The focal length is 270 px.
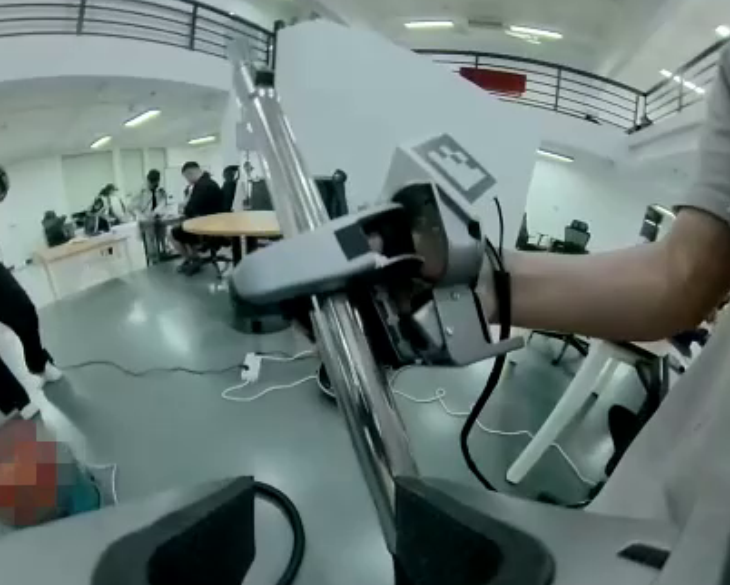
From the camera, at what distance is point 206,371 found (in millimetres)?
1387

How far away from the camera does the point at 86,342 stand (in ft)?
4.662

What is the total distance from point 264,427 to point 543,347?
235.2 cm

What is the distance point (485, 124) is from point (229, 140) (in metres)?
3.510

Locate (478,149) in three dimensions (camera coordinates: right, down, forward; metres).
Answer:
(1.489, -1.876, 3.443)

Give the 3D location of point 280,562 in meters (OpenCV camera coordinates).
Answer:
(-0.244, 0.851, 0.588)

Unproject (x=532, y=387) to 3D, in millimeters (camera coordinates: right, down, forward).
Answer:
(1154, 598, 1674)

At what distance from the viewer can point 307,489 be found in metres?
0.861

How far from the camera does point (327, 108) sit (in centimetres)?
375.2

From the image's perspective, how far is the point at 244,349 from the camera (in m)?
1.640

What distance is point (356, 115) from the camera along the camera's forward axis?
3.681 meters

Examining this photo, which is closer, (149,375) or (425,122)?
(149,375)

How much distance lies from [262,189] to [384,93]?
2186 mm

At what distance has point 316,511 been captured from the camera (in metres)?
0.784

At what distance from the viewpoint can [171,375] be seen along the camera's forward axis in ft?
4.283

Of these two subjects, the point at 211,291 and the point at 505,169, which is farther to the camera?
the point at 505,169

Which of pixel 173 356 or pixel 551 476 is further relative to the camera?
pixel 173 356

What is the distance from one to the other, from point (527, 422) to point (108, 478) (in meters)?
2.112

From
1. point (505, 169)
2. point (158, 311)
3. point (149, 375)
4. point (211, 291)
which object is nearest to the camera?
point (149, 375)

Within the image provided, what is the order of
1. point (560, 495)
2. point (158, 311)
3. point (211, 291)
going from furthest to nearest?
point (211, 291) > point (158, 311) > point (560, 495)

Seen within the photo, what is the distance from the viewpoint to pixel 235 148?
11.868 ft

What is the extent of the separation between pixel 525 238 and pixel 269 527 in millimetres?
6554

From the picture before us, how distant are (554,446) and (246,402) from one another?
1.665 metres
